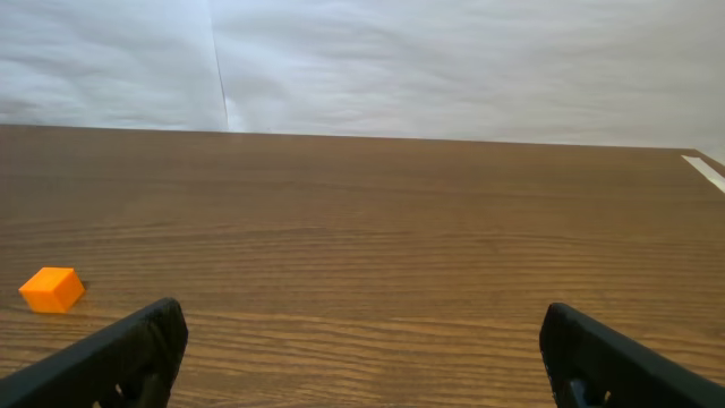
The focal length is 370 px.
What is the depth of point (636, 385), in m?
0.067
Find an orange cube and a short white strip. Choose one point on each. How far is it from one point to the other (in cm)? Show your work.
Orange cube: at (51, 288), depth ≈ 29.5 cm
Short white strip: at (705, 170), depth ≈ 57.2 cm
Difference in the image plane ≈ 79.2 cm
Depth difference = 57.2 - 29.5 = 27.7 cm
Distance = √(difference in the image plane² + depth difference²) = √(79.2² + 27.7²) = 83.9 cm
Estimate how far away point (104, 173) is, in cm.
50.5
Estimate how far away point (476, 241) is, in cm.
40.3
